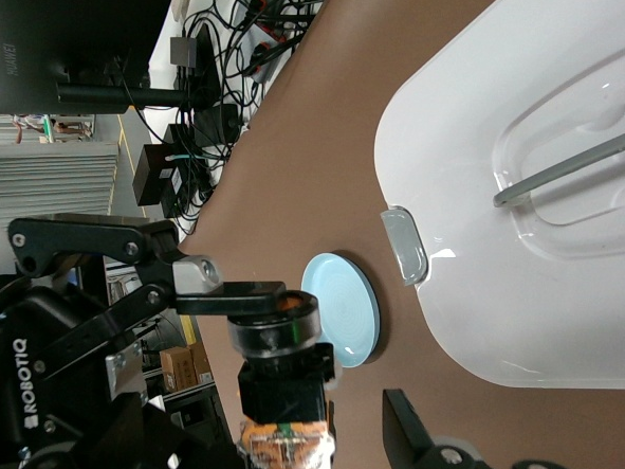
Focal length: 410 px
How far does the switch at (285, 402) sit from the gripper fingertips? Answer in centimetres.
1.6 cm
